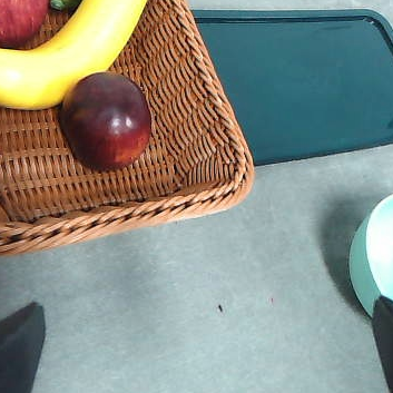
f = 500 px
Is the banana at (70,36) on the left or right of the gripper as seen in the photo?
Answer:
It's left for the banana at (70,36).
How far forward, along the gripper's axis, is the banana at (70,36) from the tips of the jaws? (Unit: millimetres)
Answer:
Estimated 263 mm.
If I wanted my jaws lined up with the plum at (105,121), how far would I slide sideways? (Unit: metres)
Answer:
Best guess: 0.068 m left.
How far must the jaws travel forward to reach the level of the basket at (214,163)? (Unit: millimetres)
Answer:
242 mm.
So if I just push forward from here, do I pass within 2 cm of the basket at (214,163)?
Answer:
No.
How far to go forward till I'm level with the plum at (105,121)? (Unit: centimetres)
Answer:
Roughly 20.9 cm ahead of the tips.
